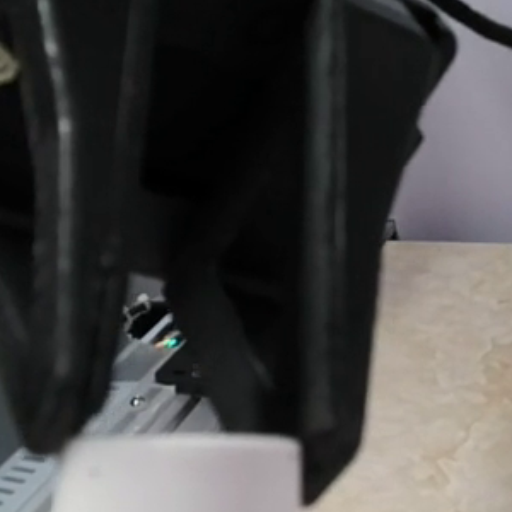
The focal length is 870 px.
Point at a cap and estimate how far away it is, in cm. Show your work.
Pixel: (174, 497)
Opposite edges: (53, 499), (299, 499)
Span in the image = 299 - 53 = 246 px
True span ≈ 2.6 cm
Distance = focal length · true span / span in the image = 870 · 2.6 / 246 = 9.2 cm
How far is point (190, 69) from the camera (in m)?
0.14
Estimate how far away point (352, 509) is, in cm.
43.2
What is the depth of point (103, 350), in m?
0.09
